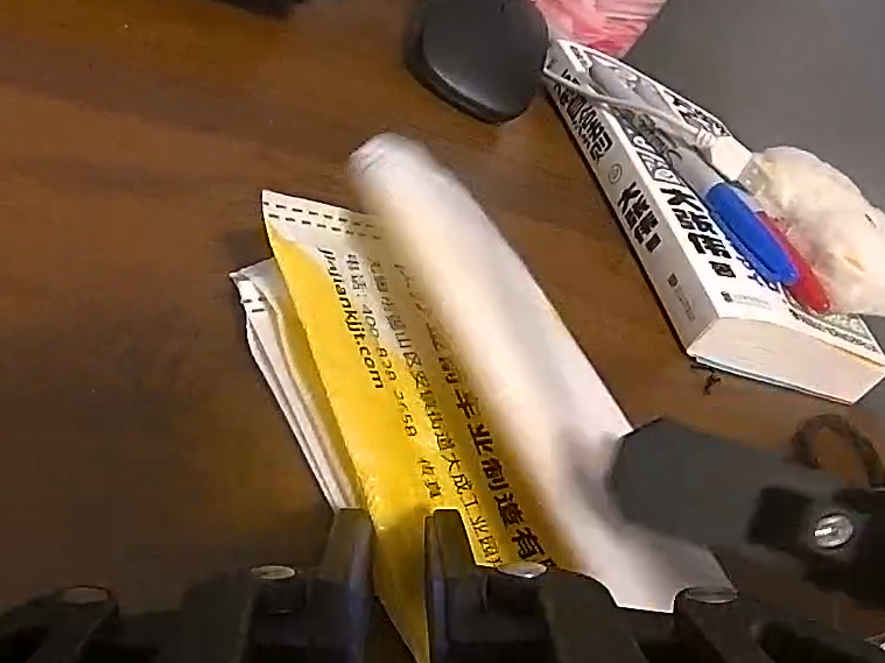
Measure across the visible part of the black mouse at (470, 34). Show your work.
Actual span ~ 6.0 cm
Opposite edges: (421, 4), (540, 78)
Span in the image = sqrt((540 - 421)**2 + (78 - 4)**2) = 140 px
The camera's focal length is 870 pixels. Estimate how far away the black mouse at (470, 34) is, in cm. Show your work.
Distance from the camera = focal length * actual span / span in the image = 870 * 6.0 / 140 = 37.3 cm
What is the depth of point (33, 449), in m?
0.151
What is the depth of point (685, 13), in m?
0.522
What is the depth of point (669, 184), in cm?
34.3
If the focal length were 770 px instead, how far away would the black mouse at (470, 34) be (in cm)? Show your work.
Distance from the camera = focal length * actual span / span in the image = 770 * 6.0 / 140 = 33.0 cm
